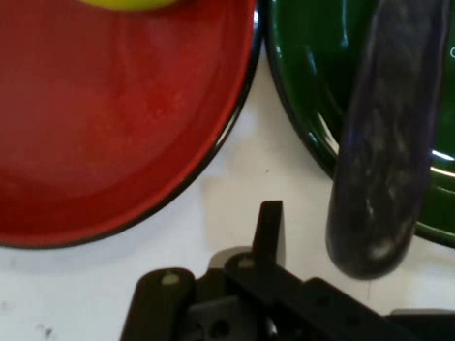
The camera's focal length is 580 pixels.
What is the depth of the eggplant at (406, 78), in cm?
24.2
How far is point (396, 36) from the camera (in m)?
0.246
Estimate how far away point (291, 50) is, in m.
0.283
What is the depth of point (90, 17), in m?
0.320
